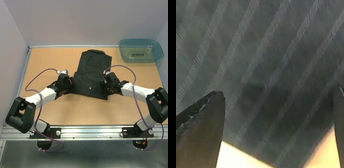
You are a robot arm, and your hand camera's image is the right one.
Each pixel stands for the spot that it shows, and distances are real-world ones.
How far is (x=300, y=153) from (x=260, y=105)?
3.4cm

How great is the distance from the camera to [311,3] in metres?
0.143

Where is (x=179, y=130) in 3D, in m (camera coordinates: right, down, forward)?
(-0.023, 0.013, 0.101)

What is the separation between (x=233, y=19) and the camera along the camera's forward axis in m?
0.155

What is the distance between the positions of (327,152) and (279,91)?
0.141ft

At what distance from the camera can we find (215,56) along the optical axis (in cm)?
16.5

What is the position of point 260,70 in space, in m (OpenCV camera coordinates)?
(0.000, -0.007, 0.163)

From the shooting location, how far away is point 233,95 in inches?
6.78

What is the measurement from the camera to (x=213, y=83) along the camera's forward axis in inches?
6.77

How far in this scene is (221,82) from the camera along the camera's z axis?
171 millimetres

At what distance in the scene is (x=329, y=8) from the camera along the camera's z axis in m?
0.143

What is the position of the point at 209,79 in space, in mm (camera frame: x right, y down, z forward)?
(-25, -3, 171)

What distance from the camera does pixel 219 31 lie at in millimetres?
159

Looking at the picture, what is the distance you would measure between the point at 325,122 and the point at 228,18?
7.1 centimetres

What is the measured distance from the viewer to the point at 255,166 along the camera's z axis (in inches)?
7.46
